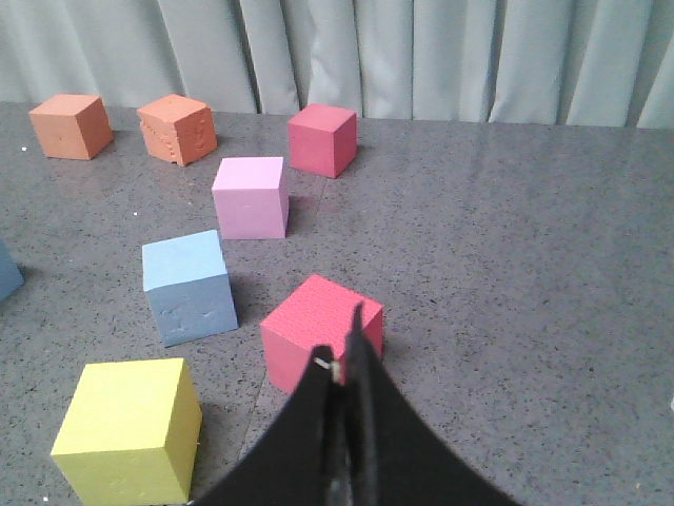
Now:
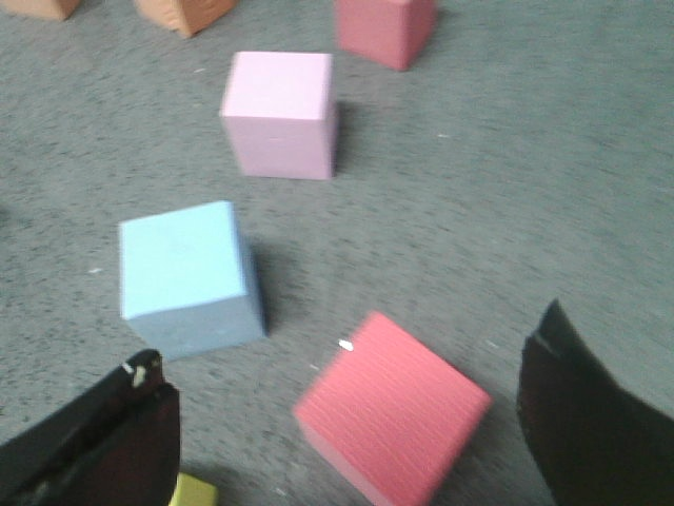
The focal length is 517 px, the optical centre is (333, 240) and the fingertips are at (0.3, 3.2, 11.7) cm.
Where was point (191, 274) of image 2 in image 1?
[191, 266]
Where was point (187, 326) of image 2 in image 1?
[185, 305]
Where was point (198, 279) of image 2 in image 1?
[195, 268]
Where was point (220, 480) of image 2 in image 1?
[206, 410]
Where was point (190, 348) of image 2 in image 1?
[183, 332]
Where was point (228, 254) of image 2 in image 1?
[216, 254]
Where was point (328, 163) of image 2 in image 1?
[283, 226]
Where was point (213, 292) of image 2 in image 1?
[206, 274]
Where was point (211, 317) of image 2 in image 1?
[202, 296]
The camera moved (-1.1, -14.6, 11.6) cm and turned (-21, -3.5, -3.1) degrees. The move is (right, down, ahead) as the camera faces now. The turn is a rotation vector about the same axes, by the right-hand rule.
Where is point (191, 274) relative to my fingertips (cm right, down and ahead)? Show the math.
Same point in image 1: (191, 266)
Lens distortion: small
With the camera's turn undone = (191, 266) rotated by (21, 3.5, 3.1) degrees = (222, 65)
Disparity in y = 65 − 274 = -209 px
Pixels from centre = 65 − 240 = -175 px
Depth = (focal length × move down − pixels from centre × move ahead) / disparity = (517 × (-14.6) − (-175) × 11.6) / (-209) = (-7548.2 − (-2030)) / (-209) = -5518.2 / (-209) = 26.4 cm
Right of the camera = (x − centre x) × depth / focal length = (191 − 333) × 26.4 / 517 = -7.3 cm
Down from the camera = (y − centre y) × depth / focal length = (274 − 240) × 26.4 / 517 = 1.7 cm
Offset = (right, down, depth) − fingertips = (-7.3, 1.7, 26.4) − (0.3, 3.2, 11.7) = (-7.6, -1.5, 14.7) cm
If I closed now, would that point be between the fingertips? no
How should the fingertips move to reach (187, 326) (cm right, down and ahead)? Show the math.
Same point in image 1: (185, 305)
Lens distortion: small
With the camera's turn undone = (185, 305) rotated by (21, 3.5, 3.1) degrees = (218, 106)
Disparity in y = 106 − 326 = -220 px
Pixels from centre = 106 − 240 = -134 px
Depth = (focal length × move down − pixels from centre × move ahead) / disparity = (517 × (-14.6) − (-134) × 11.6) / (-220) = (-7548.2 − (-1554.4)) / (-220) = -5993.8 / (-220) = 27.2 cm
Right of the camera = (x − centre x) × depth / focal length = (187 − 333) × 27.2 / 517 = -7.7 cm
Down from the camera = (y − centre y) × depth / focal length = (326 − 240) × 27.2 / 517 = 4.5 cm
Offset = (right, down, depth) − fingertips = (-7.7, 4.5, 27.2) − (0.3, 3.2, 11.7) = (-8.0, 1.3, 15.5) cm
If I closed now, would that point be between the fingertips? no
